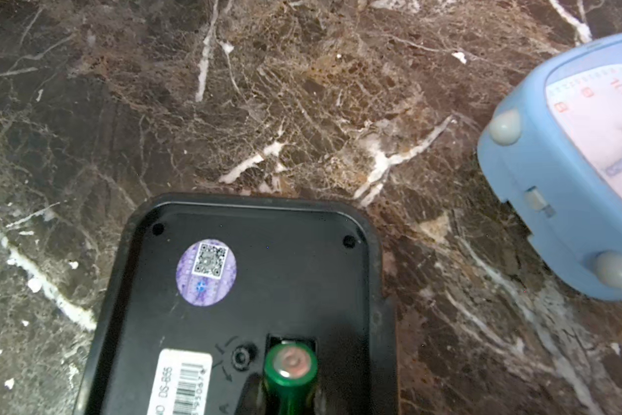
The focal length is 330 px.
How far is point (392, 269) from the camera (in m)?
0.154
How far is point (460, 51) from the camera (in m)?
0.197
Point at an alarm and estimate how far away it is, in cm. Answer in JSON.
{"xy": [620, 145], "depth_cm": 12.8}
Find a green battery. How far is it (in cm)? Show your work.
Pixel: (291, 367)
Endpoints: (267, 414), (312, 414)
Apparent size = 312 - 267 = 45 px
Actual size ≈ 1.1 cm
Depth = focal length × actual size / apparent size = 330 × 1.1 / 45 = 8.1 cm
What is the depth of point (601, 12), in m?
0.198
